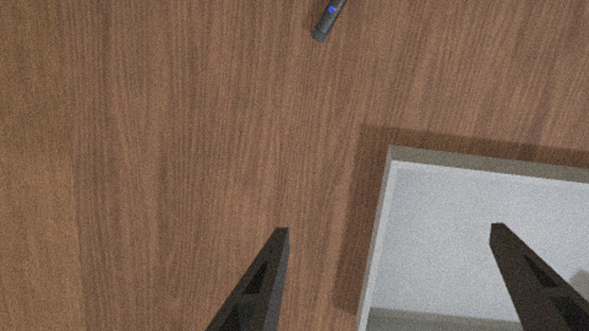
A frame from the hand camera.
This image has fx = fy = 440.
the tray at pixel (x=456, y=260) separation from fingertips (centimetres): 39
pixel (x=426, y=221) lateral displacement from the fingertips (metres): right: 0.07
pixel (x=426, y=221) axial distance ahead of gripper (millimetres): 284
